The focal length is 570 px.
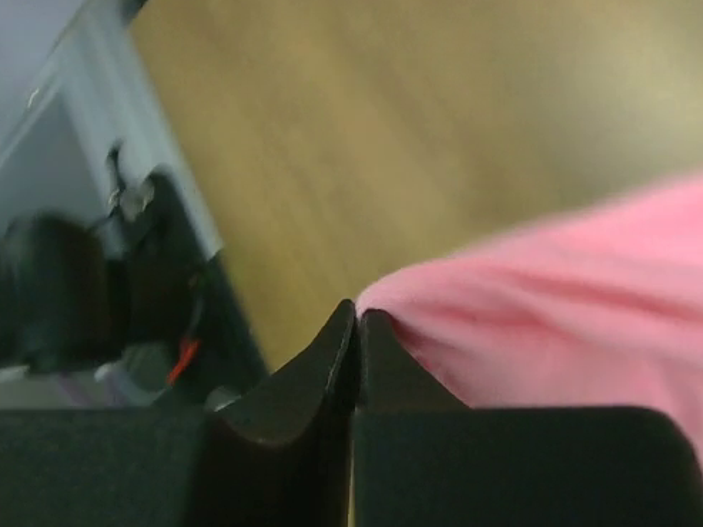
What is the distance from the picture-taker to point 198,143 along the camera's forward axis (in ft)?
1.361

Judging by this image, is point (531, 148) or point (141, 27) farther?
point (141, 27)

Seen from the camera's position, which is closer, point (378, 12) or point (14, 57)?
point (378, 12)

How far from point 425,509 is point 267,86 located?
0.378 m

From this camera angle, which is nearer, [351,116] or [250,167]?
[351,116]

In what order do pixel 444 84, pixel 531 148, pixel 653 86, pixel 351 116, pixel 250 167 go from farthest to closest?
pixel 250 167 > pixel 351 116 > pixel 444 84 > pixel 531 148 > pixel 653 86

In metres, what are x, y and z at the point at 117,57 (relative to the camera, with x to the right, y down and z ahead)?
(-0.197, -0.174, 0.476)

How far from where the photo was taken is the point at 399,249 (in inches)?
12.82

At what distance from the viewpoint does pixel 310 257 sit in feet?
1.184

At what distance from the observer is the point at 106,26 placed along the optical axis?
48.8cm

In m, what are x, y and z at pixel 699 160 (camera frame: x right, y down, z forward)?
(0.157, -0.046, 0.242)

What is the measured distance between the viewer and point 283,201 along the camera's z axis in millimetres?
372

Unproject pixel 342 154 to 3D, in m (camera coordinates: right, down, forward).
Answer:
(-0.005, -0.067, 0.347)

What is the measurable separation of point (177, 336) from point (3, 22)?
316 millimetres

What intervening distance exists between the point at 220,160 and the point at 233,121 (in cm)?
2.9

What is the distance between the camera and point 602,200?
26.5 cm

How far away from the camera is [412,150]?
1.051 ft

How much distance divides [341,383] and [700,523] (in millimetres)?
67

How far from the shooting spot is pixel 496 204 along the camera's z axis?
294 millimetres

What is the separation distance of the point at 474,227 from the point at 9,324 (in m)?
0.243

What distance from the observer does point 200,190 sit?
0.414m

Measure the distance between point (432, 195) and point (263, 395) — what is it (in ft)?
0.792

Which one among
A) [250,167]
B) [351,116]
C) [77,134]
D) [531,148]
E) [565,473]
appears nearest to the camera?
[565,473]
